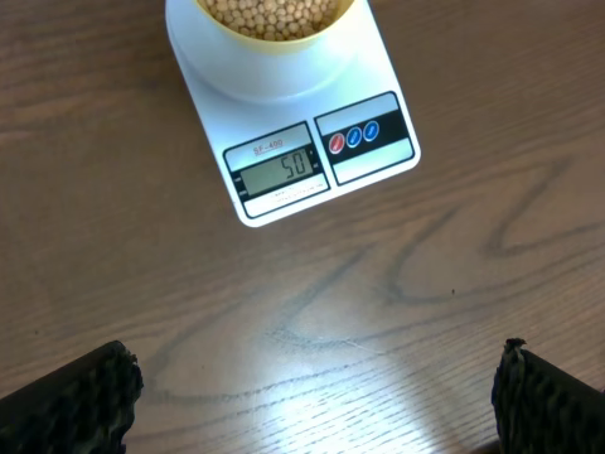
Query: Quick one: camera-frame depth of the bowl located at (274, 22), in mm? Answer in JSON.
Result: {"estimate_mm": 276}
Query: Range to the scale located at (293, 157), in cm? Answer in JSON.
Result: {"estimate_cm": 31.0}
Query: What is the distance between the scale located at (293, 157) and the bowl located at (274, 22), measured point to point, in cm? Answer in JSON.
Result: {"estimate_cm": 9.3}
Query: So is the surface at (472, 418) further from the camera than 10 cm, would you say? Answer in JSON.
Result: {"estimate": true}
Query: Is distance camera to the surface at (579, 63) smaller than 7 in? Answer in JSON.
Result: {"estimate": false}
